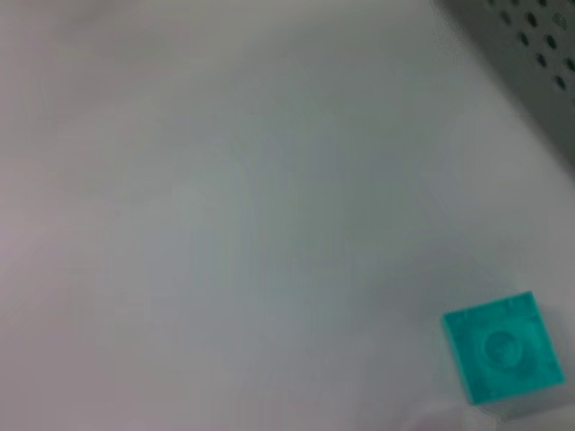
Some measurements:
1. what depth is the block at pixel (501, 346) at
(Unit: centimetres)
19.6 cm
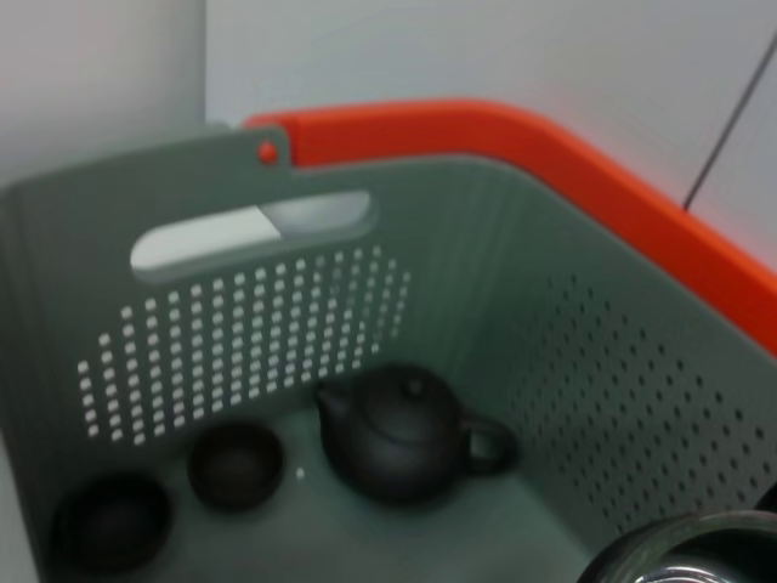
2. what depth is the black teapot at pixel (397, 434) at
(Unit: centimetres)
38.0 cm
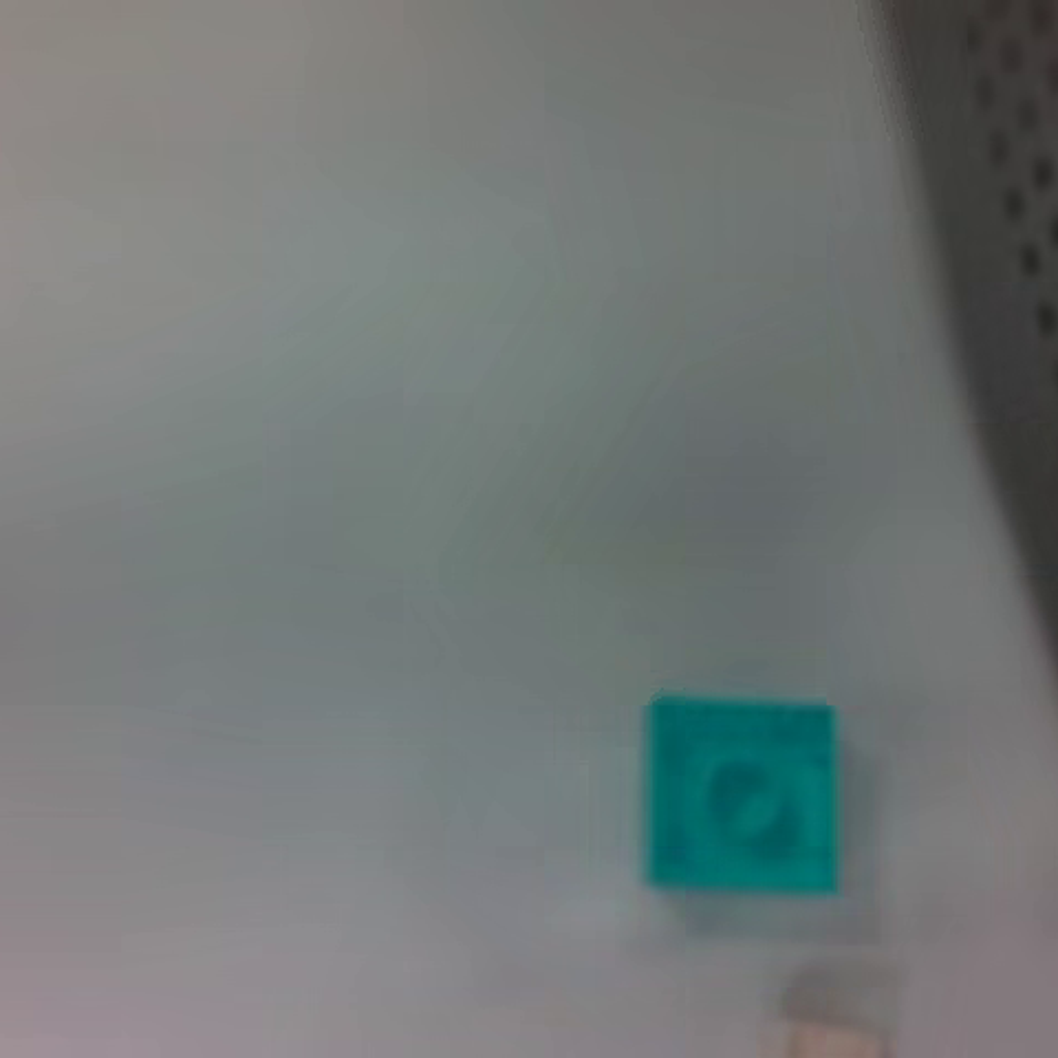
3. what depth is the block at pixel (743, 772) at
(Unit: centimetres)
23.9 cm
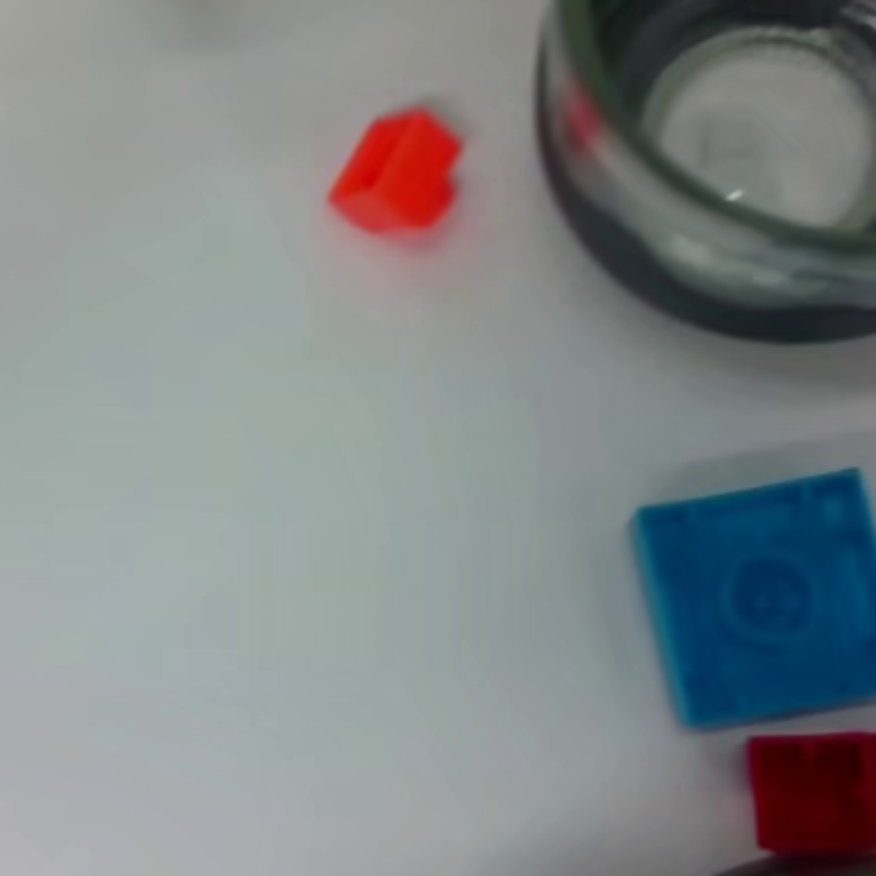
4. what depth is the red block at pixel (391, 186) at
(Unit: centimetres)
23.1 cm
